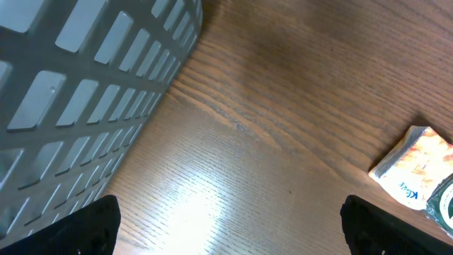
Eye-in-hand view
To line up with the grey slatted basket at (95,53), the gripper must shift left.
The approach-axis offset between the TCP and the grey slatted basket is 50 mm.
Relative to where the jaws point in the wrist view, the grey slatted basket is 55 mm up.
